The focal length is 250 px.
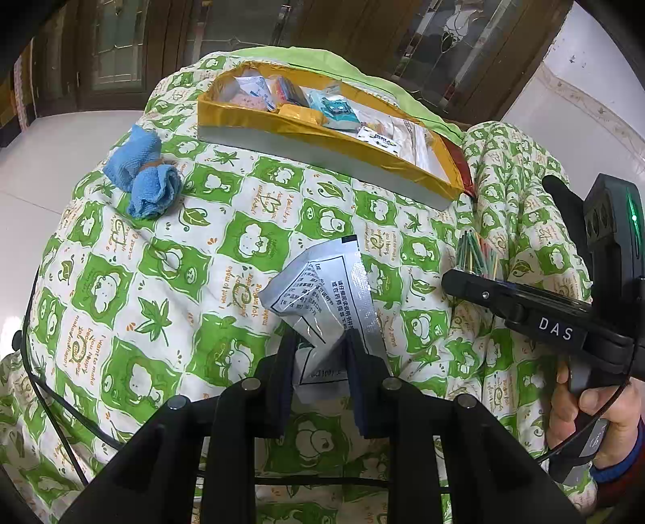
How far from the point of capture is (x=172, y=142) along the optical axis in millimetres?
178

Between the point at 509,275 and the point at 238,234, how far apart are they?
257 mm

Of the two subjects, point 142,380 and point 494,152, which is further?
point 494,152

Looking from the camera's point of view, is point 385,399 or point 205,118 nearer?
point 385,399

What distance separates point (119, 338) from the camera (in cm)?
9.7

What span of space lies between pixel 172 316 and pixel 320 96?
31.0 centimetres

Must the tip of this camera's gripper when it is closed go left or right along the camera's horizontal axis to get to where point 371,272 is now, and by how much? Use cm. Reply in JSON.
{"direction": "right", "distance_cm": 3.8}

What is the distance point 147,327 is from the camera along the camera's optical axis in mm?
107

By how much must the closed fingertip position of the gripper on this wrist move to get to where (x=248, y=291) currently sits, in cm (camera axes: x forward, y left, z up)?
(1.4, 4.4, 2.3)

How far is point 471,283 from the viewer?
0.145 metres

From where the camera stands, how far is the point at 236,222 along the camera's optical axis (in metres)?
0.162

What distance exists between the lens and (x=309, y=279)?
0.114m

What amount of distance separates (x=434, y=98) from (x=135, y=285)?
1211 millimetres

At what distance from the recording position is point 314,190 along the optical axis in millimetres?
203

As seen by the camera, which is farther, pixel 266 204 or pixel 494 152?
pixel 494 152

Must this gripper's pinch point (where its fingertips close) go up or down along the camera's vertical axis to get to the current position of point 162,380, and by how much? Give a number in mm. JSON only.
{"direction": "down", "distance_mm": 21}

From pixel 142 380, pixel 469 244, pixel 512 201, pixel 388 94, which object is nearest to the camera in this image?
pixel 142 380

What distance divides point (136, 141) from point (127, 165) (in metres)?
0.022

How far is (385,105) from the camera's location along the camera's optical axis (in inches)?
12.39

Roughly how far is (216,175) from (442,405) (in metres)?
0.204

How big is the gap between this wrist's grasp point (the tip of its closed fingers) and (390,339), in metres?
0.060

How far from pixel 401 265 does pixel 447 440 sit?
0.521ft

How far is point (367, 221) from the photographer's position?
20.9 centimetres

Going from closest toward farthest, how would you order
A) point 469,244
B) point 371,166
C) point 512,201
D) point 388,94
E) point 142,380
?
point 142,380 → point 469,244 → point 371,166 → point 512,201 → point 388,94

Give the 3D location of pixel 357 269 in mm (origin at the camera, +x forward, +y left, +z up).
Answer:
(125, -18, 1)

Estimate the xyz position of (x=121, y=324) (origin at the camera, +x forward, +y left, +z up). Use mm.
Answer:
(101, 110, -29)

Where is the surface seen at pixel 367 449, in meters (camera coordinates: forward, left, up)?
(0.115, -0.027, -0.104)
